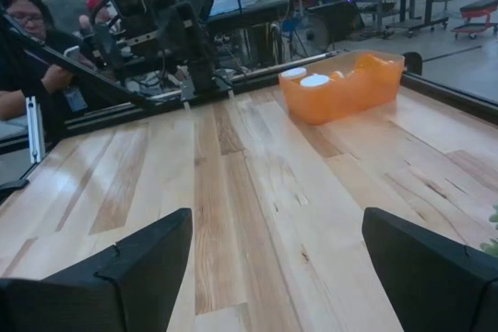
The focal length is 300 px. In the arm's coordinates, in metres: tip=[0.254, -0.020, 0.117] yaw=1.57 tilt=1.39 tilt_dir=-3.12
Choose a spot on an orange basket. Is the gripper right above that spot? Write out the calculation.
Orange basket: at (352, 81)
Where the gripper would land: below the picture
Error right in the picture ~ 0.142 m
Error up in the picture ~ 0.391 m
Picture right, in the arm's axes = (cos(yaw), sin(yaw)) = (cos(1.57), sin(1.57)) = (0.001, 1.000)
Picture up, in the arm's axes = (-sin(yaw), cos(yaw)) = (-1.000, 0.001)
Move = error right * picture right + error up * picture up = 0.142 * (0.001, 1.000) + 0.391 * (-1.000, 0.001) = (-0.391, 0.142) m
Target = tip + move = (0.254, -0.020) + (-0.391, 0.142) = (-0.137, 0.122) m
Distance to move = sqrt((-0.391)**2 + 0.142**2) = 0.416 m
Lined up (within 0.02 m)? 0.416 >= 0.02, so no
